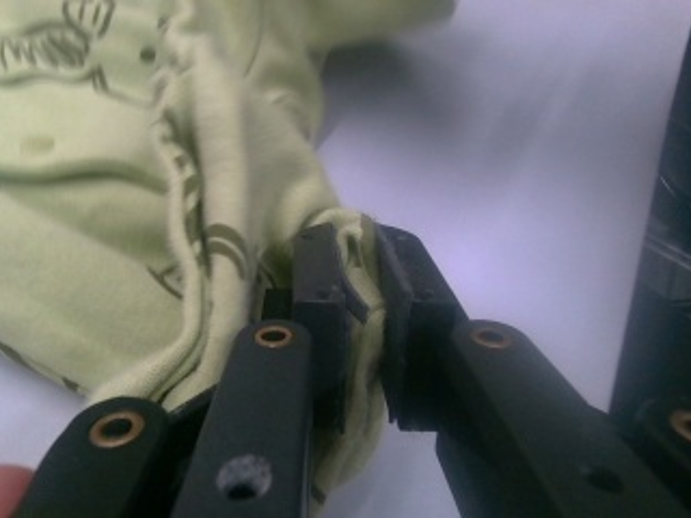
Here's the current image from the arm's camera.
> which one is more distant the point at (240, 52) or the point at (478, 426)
The point at (240, 52)
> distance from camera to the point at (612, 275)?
About 0.163m
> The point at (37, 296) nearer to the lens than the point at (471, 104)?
Yes
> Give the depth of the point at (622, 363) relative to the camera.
About 0.146m
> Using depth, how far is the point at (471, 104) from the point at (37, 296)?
About 0.166m
